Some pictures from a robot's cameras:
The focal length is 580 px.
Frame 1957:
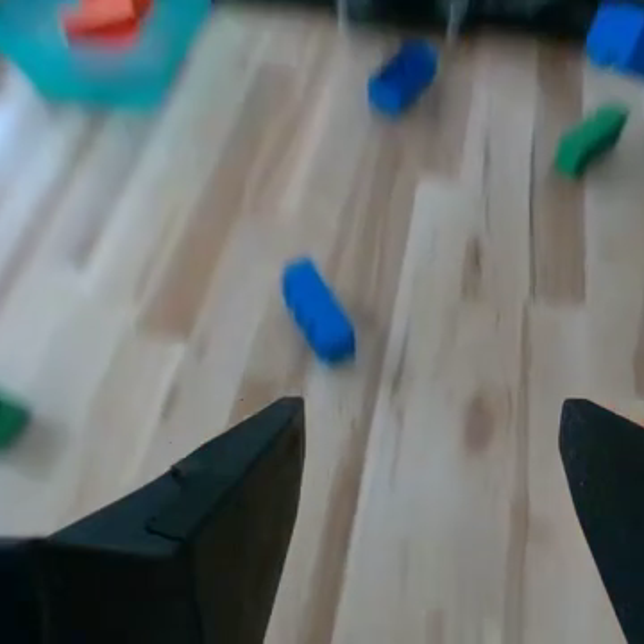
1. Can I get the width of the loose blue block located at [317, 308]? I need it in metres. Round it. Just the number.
0.03
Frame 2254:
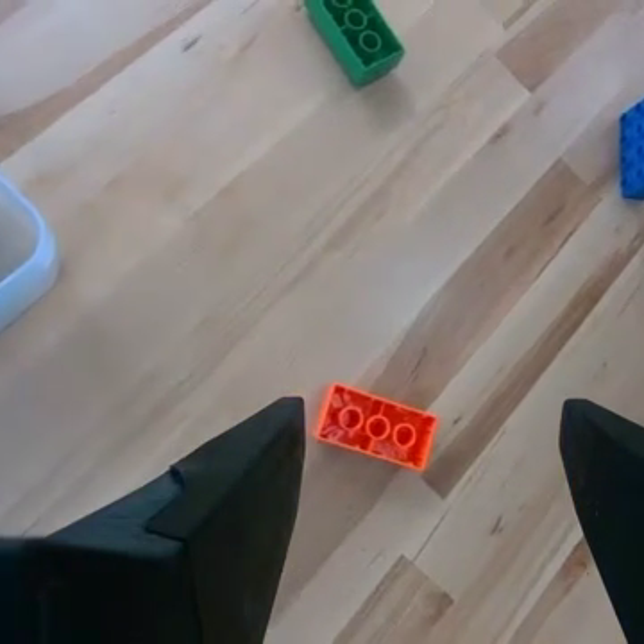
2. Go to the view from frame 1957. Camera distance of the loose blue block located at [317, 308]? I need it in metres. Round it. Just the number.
0.36
